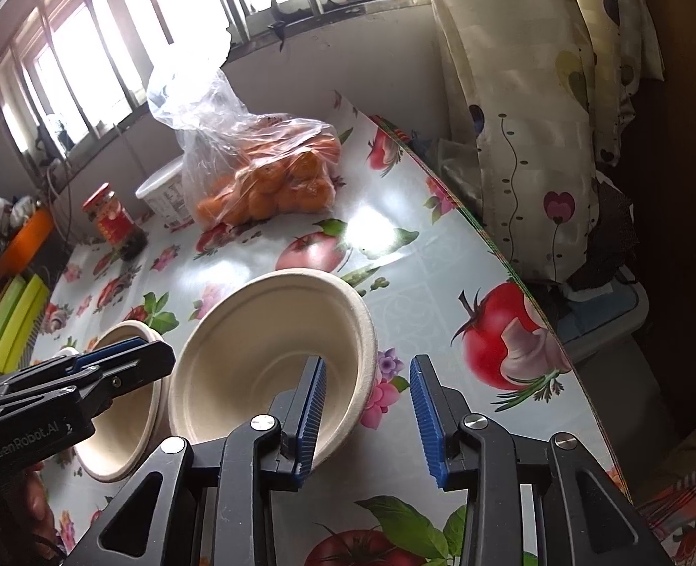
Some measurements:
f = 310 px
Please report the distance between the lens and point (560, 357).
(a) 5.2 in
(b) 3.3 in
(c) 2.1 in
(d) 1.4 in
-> (a)
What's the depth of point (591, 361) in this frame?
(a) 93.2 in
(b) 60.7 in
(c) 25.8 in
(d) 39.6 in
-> (c)
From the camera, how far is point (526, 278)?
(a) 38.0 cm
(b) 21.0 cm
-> (a)
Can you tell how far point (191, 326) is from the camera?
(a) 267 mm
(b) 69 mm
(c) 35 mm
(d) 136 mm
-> (a)
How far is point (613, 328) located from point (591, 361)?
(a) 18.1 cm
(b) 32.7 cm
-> (b)
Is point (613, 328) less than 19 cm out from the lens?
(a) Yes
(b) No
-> (b)
